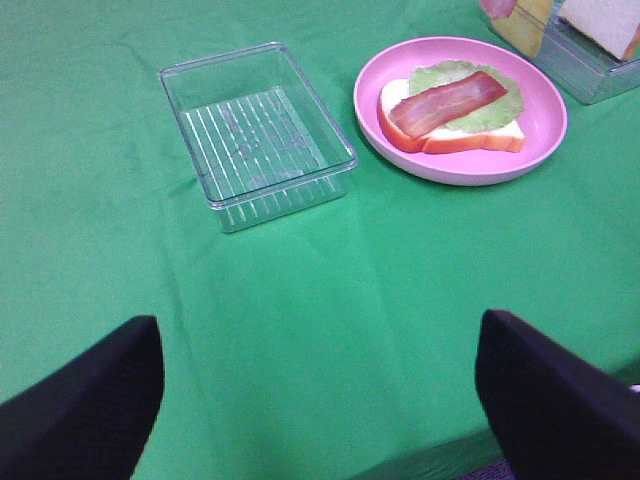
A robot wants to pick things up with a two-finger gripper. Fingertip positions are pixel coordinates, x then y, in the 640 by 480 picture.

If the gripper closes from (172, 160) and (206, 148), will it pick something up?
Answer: Yes

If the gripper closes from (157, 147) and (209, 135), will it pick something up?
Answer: Yes

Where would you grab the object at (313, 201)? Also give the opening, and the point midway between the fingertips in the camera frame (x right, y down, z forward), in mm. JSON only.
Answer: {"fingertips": [[290, 117], [320, 94]], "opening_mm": 47, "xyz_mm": [-13, -115, 503]}

